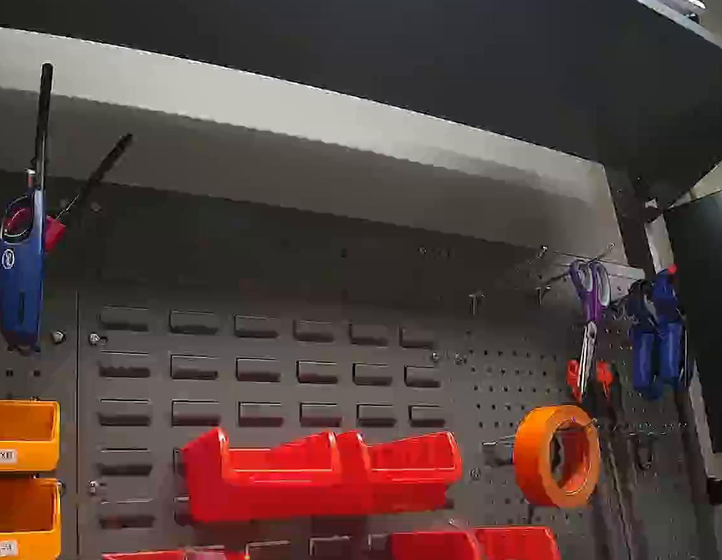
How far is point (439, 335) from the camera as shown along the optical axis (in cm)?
82.4

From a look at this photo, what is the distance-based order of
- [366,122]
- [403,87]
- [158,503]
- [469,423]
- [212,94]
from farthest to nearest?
[366,122] → [212,94] → [403,87] → [469,423] → [158,503]

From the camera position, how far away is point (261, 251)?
74.5 centimetres

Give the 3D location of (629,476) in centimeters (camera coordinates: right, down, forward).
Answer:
(39.9, 27.7, 88.6)

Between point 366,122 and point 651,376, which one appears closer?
point 651,376

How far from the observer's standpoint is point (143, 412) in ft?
1.977

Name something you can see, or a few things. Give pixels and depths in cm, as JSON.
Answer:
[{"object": "orange roll", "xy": [537, 469], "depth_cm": 67.0}]

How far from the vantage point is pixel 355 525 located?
0.663 m

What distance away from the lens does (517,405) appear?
2.767 ft

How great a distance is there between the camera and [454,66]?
2.796 ft

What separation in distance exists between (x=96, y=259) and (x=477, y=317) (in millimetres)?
500

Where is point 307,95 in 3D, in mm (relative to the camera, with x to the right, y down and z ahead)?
(-81, -298, 1031)

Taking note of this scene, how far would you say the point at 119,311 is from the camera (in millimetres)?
633

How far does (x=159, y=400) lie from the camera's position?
0.615m

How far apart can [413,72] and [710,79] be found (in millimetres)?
424

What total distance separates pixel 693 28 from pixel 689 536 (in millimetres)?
726

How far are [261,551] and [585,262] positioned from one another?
0.591 metres

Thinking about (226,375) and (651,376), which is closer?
(226,375)
